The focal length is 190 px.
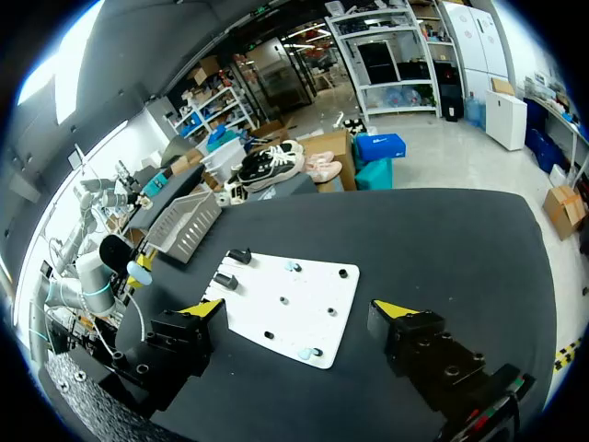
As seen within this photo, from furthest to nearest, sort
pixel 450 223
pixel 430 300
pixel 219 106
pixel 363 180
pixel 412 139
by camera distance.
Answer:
pixel 219 106, pixel 412 139, pixel 363 180, pixel 450 223, pixel 430 300

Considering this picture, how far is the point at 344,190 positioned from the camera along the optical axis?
1191mm

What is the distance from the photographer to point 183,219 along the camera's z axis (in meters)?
0.734

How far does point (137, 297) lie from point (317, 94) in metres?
5.918

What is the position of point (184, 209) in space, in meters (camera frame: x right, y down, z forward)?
(-0.499, -0.095, 0.743)

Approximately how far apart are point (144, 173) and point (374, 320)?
4.785 metres

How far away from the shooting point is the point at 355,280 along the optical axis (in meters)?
0.269

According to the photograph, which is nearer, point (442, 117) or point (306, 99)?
point (442, 117)

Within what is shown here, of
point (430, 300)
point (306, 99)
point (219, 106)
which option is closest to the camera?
point (430, 300)

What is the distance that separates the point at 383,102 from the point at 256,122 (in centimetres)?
228.3

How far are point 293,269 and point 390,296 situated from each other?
0.165m

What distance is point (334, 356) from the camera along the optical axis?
0.685 feet

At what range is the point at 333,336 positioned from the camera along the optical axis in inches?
8.93

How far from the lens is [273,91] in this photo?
3594 mm

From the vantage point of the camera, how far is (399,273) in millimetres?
251

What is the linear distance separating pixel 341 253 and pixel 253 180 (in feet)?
1.987

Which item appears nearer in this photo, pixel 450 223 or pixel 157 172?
pixel 450 223

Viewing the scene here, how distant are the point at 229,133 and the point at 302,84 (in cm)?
280.5

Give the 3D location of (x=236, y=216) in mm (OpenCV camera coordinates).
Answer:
(-182, -42, 545)

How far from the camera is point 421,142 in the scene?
5.501 feet

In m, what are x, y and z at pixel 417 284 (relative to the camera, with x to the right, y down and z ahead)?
(0.166, 0.075, 0.228)

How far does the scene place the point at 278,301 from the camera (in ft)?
0.975
